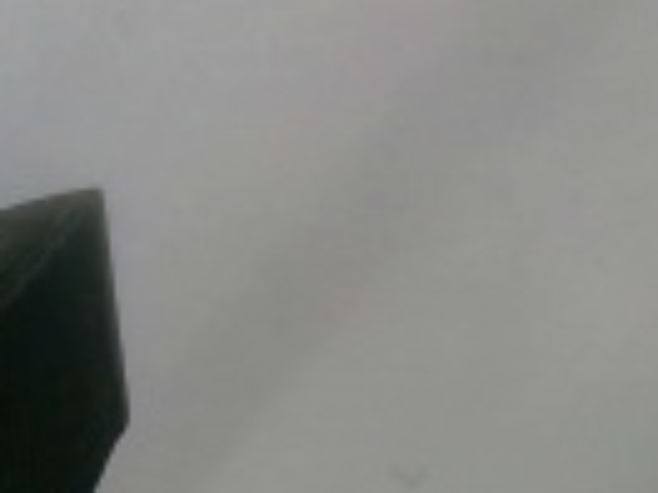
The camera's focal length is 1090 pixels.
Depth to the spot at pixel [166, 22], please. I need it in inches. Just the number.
11.7
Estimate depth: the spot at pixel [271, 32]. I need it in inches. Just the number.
11.6
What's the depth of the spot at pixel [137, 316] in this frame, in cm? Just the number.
30.6
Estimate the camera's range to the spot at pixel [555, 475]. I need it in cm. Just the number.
29.9
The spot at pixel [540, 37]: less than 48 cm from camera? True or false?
True.
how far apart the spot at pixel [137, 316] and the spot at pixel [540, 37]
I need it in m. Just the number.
0.134
